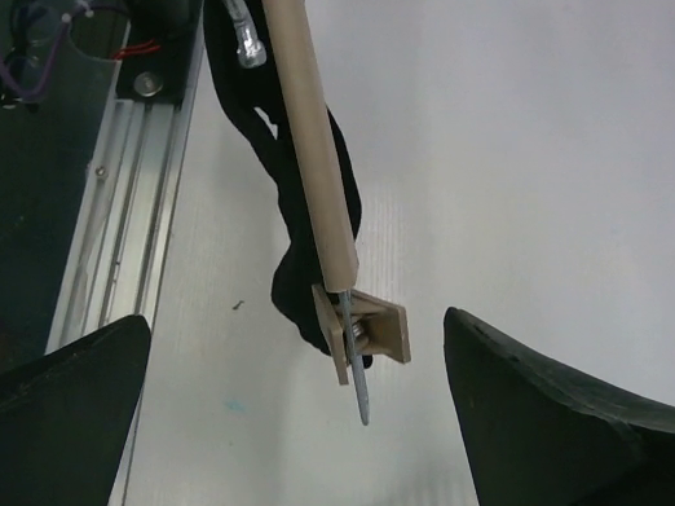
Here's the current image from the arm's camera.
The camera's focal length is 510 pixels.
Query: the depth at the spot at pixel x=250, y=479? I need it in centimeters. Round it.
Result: about 40 centimeters
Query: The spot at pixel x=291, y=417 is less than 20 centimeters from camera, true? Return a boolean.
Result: false
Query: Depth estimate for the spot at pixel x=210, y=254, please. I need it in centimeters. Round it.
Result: about 46 centimeters
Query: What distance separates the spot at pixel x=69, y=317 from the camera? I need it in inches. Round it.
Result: about 17 inches
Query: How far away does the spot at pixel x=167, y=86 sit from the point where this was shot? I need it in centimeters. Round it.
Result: about 52 centimeters
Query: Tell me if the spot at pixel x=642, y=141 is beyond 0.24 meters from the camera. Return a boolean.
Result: true
